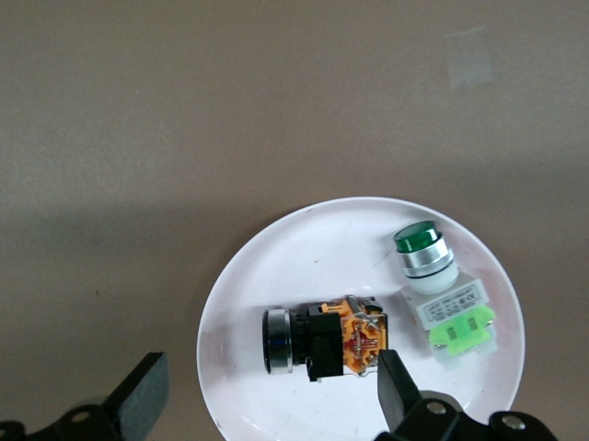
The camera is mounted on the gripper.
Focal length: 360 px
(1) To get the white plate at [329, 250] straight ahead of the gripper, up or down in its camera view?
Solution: Up.
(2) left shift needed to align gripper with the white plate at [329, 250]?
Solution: No.
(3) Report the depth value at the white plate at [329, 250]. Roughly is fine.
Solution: 21 centimetres.
